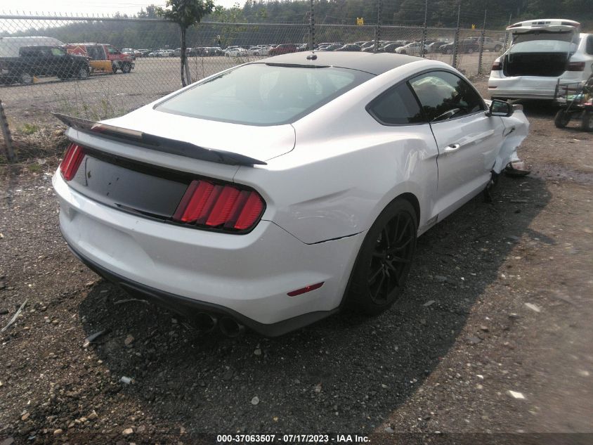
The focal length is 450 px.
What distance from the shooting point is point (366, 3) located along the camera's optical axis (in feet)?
43.0

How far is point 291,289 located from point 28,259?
2487 mm

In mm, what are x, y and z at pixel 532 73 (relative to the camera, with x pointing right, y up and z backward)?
(4842, 3059, -9191)

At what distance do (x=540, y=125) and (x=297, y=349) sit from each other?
794 centimetres

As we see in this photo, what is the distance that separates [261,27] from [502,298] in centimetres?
687

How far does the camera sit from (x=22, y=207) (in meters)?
4.50

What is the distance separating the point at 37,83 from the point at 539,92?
29.8ft

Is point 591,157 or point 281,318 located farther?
point 591,157

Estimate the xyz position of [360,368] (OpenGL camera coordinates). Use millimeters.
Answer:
(336, -769, -2367)

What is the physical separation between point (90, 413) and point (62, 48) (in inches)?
239

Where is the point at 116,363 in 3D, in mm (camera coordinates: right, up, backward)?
(-957, -746, -2378)

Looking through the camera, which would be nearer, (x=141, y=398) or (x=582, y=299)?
(x=141, y=398)

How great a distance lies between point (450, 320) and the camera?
2761mm

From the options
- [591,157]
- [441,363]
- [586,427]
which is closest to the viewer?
[586,427]

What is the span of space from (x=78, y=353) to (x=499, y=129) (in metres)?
3.88

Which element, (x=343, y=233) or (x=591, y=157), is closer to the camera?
(x=343, y=233)

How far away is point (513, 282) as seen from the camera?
3.17 m

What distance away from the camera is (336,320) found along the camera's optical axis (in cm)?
277

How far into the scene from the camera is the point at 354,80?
2.83m

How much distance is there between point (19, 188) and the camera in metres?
5.02

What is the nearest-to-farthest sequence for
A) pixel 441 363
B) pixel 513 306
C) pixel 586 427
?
1. pixel 586 427
2. pixel 441 363
3. pixel 513 306

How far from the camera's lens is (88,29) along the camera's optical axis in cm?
650

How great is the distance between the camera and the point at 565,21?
9121 mm
